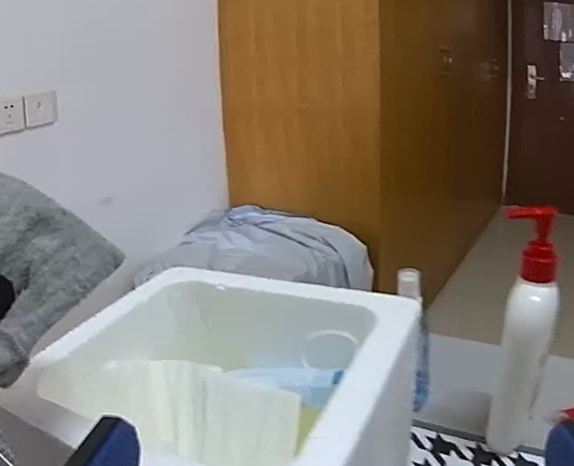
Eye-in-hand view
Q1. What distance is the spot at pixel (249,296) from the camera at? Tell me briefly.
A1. Roughly 31 cm.

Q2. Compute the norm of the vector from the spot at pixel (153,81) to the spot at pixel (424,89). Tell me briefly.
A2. Just about 96 cm.

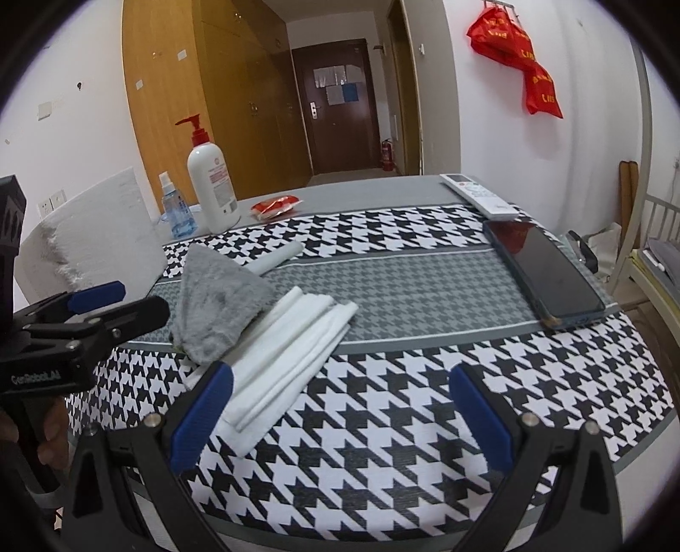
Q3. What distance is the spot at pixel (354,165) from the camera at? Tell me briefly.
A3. Roughly 353 cm.

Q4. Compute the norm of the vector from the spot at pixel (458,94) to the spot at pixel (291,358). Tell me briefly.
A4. Just about 130 cm.

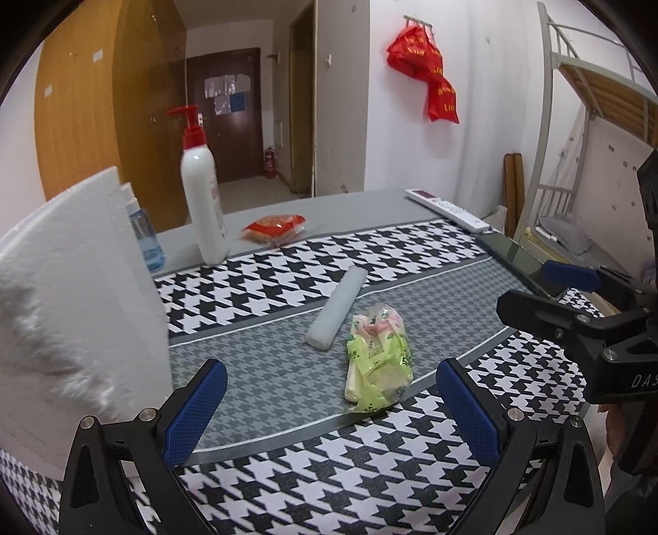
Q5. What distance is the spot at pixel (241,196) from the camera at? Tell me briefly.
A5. Roughly 276 cm.

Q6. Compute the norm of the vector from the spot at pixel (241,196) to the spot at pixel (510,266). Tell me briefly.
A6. Just about 299 cm.

